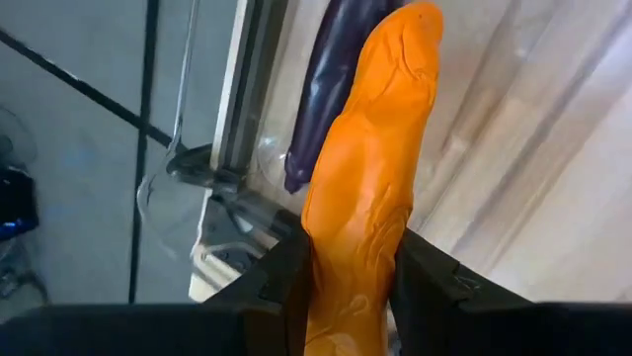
Camera-to-pixel x=56, y=119 range? [cm] Leave out the unit.
185.1

Between pixel x=349, y=215 and pixel x=546, y=73, which is nearer the lens?
pixel x=349, y=215

distance pixel x=349, y=215 and pixel x=436, y=269
[cm] Leave out the unit.
2.6

How far are pixel x=56, y=119 and pixel x=345, y=30 from each other? [cm] Leave out the unit.
229.8

Work out how far pixel x=71, y=131 is from the camera's viewpoint. [cm] Leave out the unit.
182.8

